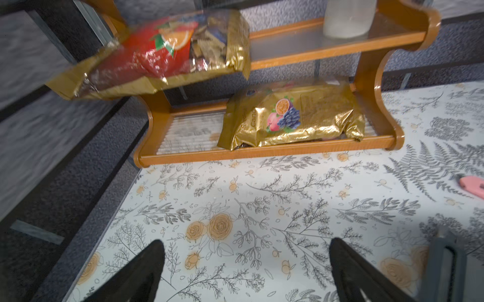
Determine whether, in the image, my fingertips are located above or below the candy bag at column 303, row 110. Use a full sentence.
The fingertips appear below the candy bag at column 303, row 110 in the image.
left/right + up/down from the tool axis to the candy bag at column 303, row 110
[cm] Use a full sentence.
Aligning the claw with the candy bag at column 303, row 110 in the gripper's own frame takes 10.8 centimetres right and 0.8 centimetres up.
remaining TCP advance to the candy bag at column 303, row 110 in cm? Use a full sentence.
The forward distance from the fingertips along the approach axis to the candy bag at column 303, row 110 is 24.6 centimetres.
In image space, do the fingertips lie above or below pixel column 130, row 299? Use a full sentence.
In the image, the fingertips are above pixel column 130, row 299.
